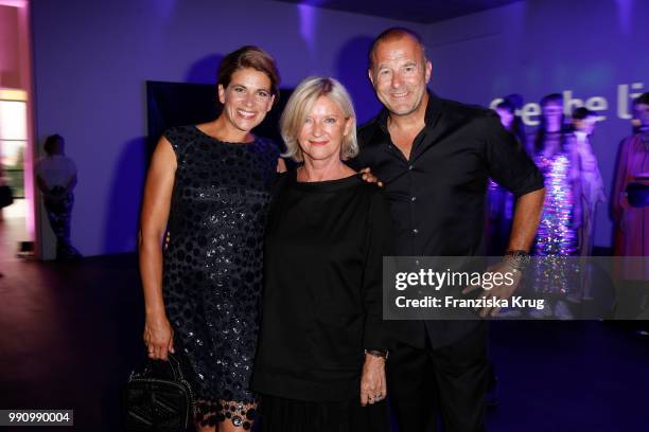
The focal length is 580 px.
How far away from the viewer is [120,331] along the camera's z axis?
15.5 feet

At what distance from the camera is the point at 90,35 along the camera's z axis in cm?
779

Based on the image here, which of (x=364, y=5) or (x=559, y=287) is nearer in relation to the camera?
(x=559, y=287)

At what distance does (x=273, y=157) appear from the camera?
2.12 metres

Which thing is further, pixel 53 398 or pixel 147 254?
pixel 53 398

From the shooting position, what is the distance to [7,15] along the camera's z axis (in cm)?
1014

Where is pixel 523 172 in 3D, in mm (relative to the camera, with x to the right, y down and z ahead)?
(719, -159, 2102)

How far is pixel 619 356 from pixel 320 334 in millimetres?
3160

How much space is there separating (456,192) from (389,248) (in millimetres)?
419

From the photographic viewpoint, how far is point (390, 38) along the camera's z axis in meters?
2.04

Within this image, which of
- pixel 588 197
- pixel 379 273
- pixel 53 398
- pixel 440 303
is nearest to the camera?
pixel 379 273

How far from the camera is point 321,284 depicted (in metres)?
1.73

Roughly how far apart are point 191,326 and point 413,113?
3.52 ft

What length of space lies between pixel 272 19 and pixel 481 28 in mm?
3477

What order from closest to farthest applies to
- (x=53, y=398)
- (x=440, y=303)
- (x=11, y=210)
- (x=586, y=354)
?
(x=440, y=303) < (x=53, y=398) < (x=586, y=354) < (x=11, y=210)

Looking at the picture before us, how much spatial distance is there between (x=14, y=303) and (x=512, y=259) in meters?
5.16

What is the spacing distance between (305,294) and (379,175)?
1.85 ft

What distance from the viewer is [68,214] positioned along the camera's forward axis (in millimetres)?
7727

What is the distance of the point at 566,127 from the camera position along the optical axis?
5.04 metres

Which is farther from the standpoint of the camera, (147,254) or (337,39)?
(337,39)

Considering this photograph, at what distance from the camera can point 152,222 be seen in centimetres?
189

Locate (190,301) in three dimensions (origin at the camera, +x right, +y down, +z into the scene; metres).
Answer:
(-0.45, 0.29, 1.97)

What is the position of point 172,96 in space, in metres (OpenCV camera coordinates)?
(-2.17, -1.70, 8.27)
